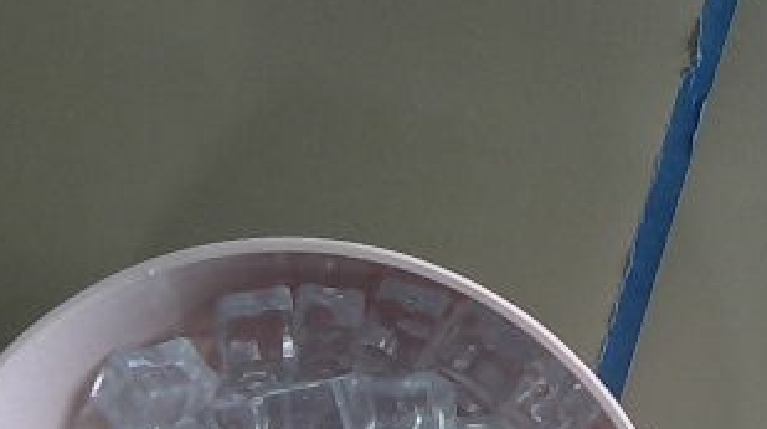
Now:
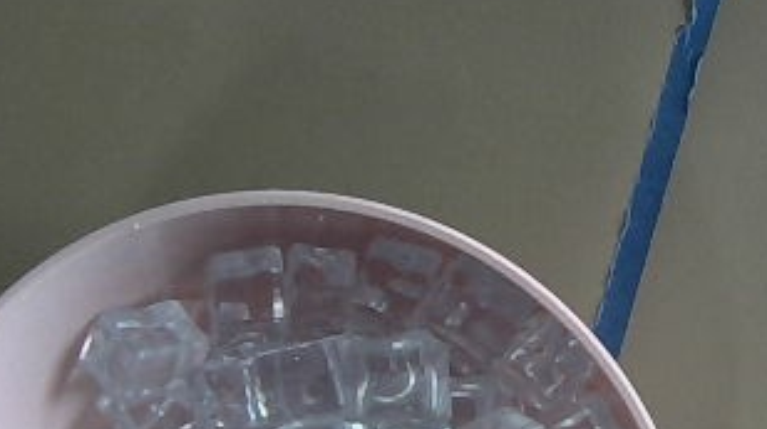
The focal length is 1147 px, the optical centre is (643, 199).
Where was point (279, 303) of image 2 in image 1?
[289, 342]
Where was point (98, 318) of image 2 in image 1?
[109, 356]
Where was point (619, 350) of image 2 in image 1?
[622, 389]
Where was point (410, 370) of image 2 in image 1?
[417, 411]
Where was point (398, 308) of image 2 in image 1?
[406, 348]
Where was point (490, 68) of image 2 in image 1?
[497, 108]
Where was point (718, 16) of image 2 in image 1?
[722, 59]
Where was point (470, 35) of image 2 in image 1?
[478, 76]
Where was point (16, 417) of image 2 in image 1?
out of view
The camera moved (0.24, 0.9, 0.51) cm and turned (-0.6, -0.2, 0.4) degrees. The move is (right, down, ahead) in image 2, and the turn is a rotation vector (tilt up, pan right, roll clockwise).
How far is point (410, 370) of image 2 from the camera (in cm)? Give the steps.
In image 1: (417, 411)
Lens distortion: small
Corrected for the turn = (417, 411) rotated by (0.6, 0.2, -0.4) degrees = (423, 400)
Parallax in y = 400 − 370 = 30 px
Pixels from centre = 400 − 199 = 201 px
Depth = (focal length × move down − pixels from centre × move ahead) ÷ parallax = (1147 × 0.9 − 201 × 0.51) ÷ 30 = (1032.3 − 102.51) ÷ 30 = 929.79 ÷ 30 = 31.0 cm
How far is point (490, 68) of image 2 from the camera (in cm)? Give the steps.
In image 1: (497, 108)
Lens distortion: small
Corrected for the turn = (497, 108) rotated by (0.6, 0.2, -0.4) degrees = (500, 97)
Parallax in y = 97 − 68 = 29 px
Pixels from centre = 97 − 199 = -102 px
Depth = (focal length × move down − pixels from centre × move ahead) ÷ parallax = (1147 × 0.9 − (-102) × 0.51) ÷ 29 = (1032.3 − (-52.02)) ÷ 29 = 1084.32 ÷ 29 = 37.4 cm
